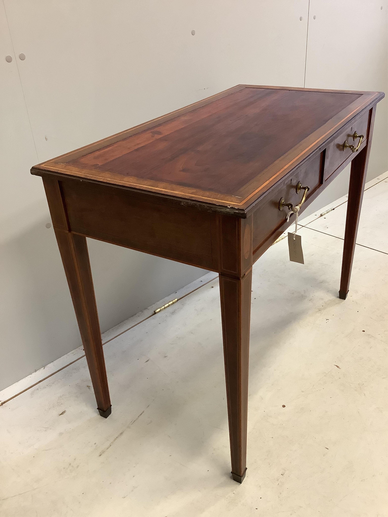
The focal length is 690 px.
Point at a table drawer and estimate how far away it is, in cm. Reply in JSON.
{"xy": [288, 192], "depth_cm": 153.6}
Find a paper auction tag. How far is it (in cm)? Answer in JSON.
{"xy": [295, 248], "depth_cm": 165.2}
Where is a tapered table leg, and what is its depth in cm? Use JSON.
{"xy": [236, 363], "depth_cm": 150.8}
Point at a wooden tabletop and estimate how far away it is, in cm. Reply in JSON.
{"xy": [217, 144], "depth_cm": 160.2}
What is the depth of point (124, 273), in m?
2.196
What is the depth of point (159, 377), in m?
2.016
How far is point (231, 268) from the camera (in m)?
1.393
